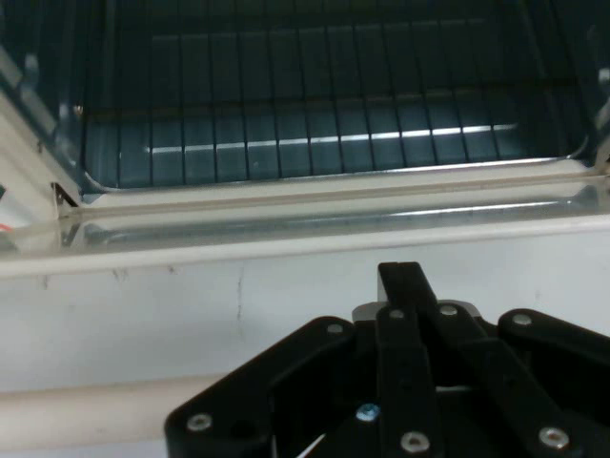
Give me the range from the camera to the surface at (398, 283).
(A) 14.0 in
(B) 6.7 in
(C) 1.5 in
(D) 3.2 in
B
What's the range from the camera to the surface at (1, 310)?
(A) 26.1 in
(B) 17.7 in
B
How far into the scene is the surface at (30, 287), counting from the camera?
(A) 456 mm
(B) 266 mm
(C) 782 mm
A
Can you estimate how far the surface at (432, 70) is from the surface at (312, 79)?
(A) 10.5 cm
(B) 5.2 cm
A
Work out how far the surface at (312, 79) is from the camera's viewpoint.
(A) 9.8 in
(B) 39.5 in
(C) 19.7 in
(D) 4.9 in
C
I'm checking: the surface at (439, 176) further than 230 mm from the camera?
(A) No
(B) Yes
B
